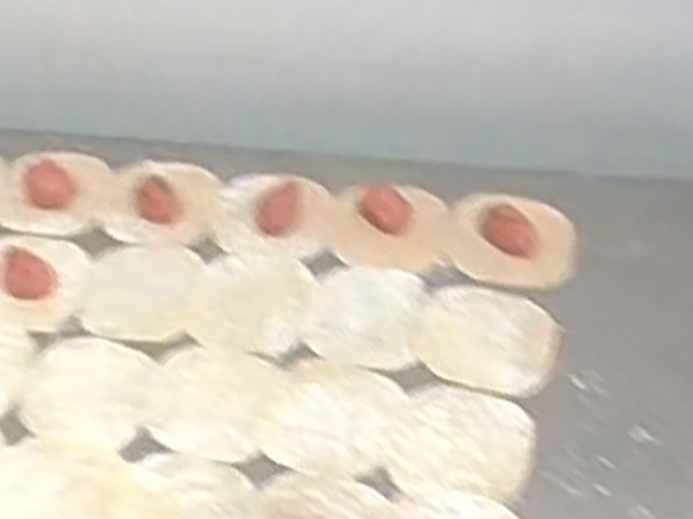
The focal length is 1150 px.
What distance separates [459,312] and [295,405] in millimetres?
124

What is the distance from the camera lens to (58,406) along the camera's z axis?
2.221 ft

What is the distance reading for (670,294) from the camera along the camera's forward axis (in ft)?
2.418

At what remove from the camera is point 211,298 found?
2.415 ft

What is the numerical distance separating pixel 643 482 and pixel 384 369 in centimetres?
15.8

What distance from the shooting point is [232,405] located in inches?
26.77

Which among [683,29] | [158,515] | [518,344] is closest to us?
[158,515]

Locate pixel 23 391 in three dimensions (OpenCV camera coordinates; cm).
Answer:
(-19.6, 8.0, 68.4)

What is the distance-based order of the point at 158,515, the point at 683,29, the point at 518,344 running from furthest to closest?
the point at 683,29
the point at 518,344
the point at 158,515

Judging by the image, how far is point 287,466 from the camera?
654mm

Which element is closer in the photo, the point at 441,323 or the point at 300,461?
the point at 300,461

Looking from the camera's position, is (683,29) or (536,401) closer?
(536,401)

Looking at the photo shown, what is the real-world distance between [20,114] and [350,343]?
1.423ft

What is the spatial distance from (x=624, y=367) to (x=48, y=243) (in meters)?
0.378

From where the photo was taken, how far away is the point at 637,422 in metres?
0.679

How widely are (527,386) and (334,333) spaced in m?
0.120

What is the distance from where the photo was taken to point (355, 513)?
633 millimetres

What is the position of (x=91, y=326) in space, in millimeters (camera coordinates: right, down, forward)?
(-162, 43, 721)

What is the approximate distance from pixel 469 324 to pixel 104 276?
23.8cm

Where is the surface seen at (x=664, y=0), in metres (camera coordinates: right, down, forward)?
(0.213, -0.175, 0.801)

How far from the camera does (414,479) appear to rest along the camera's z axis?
65.1 cm

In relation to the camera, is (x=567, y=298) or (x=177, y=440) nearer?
(x=177, y=440)

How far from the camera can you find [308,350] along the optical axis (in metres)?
0.712
